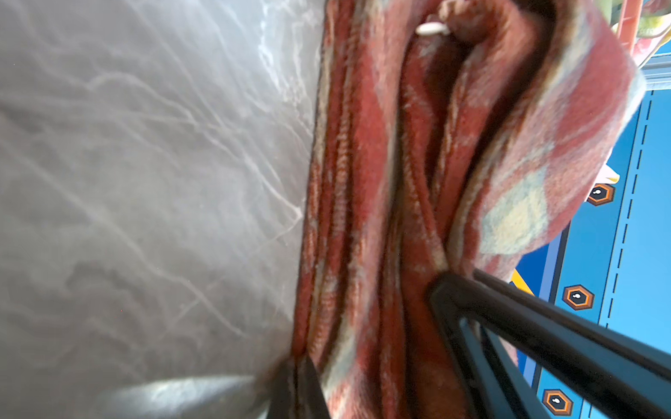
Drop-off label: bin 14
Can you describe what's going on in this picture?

A close-up, tilted view shows a bunched-up red plaid cloth beside a shiny grey surface with pale, vein-like streaks. Dark gripper parts reach in from the bottom and right edges. Behind the cloth is a bright blue area with dashed lines and orange-and-black markings.

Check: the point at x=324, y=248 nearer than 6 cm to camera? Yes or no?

no

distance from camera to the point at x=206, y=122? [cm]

around 6.1 cm

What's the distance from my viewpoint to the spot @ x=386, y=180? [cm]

around 10.0 cm

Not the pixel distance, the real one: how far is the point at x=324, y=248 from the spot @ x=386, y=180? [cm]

around 3.0 cm

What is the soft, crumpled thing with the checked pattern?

A piece of plaid fabric

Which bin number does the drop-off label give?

The drop-off label gives bin 14.

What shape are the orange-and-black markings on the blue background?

Hexagons

